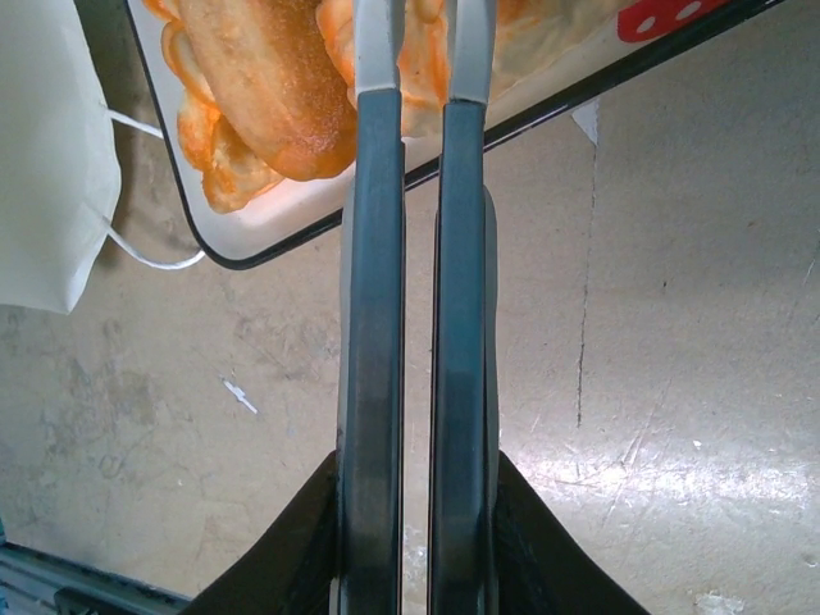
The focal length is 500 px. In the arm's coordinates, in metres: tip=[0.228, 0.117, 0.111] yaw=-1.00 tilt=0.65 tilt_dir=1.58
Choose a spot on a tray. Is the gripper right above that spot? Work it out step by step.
Tray: pixel (654, 31)
Spot straight below the gripper: (580, 353)
Error right in the picture ≈ 0.022 m
Error up in the picture ≈ 0.103 m
Picture right, in the arm's axes = (cos(yaw), sin(yaw)) = (cos(-1.00), sin(-1.00)) = (0.540, -0.841)
Picture up, in the arm's axes = (-sin(yaw), cos(yaw)) = (0.841, 0.540)
Move = error right × picture right + error up × picture up = 0.022 × (0.540, -0.841) + 0.103 × (0.841, 0.540) = (0.099, 0.037) m
New position = tip + move = (0.228, 0.117) + (0.099, 0.037) = (0.327, 0.154) m
Distance to move = √(0.099² + 0.037²) = 0.106 m
Lined up (within 0.02 m)? 0.106 ≥ 0.02, so no
